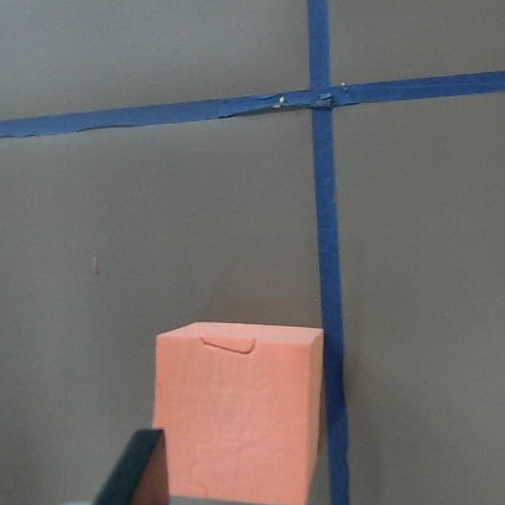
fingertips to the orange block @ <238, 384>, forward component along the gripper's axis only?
2 inches
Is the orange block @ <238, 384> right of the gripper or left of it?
left
